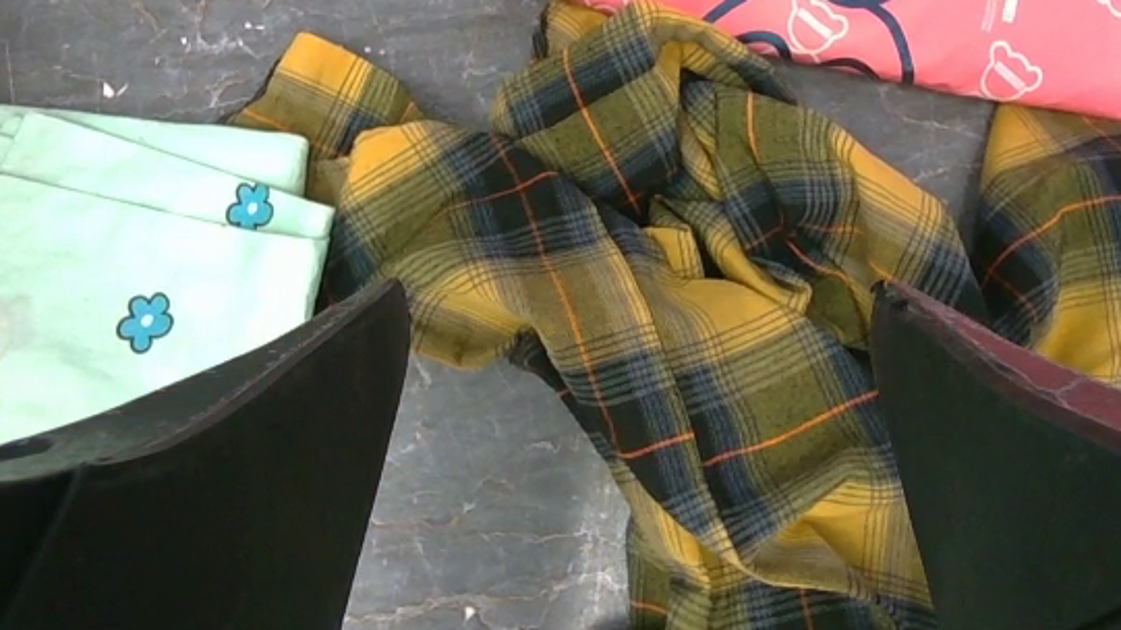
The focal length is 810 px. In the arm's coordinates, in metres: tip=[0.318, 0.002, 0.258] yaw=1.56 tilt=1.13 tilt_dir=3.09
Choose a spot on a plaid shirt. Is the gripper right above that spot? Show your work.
Plaid shirt: pixel (662, 235)
Where the gripper would land: (594, 349)
Gap right in the image ≈ 0.031 m
Gap up in the image ≈ 0.054 m
Image right, in the arm's axes = (cos(yaw), sin(yaw)) = (cos(1.56), sin(1.56)) = (0.011, 1.000)
Image up, in the arm's axes = (-sin(yaw), cos(yaw)) = (-1.000, 0.011)
Move = gap right × image right + gap up × image up = 0.031 × (0.011, 1.000) + 0.054 × (-1.000, 0.011) = (-0.054, 0.032) m
Target = tip + move = (0.318, 0.002) + (-0.054, 0.032) = (0.264, 0.034) m
Distance to move = √((-0.054)² + 0.032²) = 0.063 m
Lined up (within 0.02 m)? 0.063 ≥ 0.02, so no
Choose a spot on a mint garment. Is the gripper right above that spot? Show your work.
Mint garment: pixel (146, 262)
Where the gripper would land: (594, 349)
Gap right in the image ≈ -0.201 m
Gap up in the image ≈ 0.041 m
Image right, in the arm's axes = (cos(yaw), sin(yaw)) = (cos(1.56), sin(1.56)) = (0.011, 1.000)
Image up, in the arm's axes = (-sin(yaw), cos(yaw)) = (-1.000, 0.011)
Move = gap right × image right + gap up × image up = -0.201 × (0.011, 1.000) + 0.041 × (-1.000, 0.011) = (-0.043, -0.201) m
Target = tip + move = (0.318, 0.002) + (-0.043, -0.201) = (0.275, -0.199) m
Distance to move = √((-0.043)² + (-0.201)²) = 0.206 m
Lined up (within 0.02 m)? 0.206 ≥ 0.02, so no
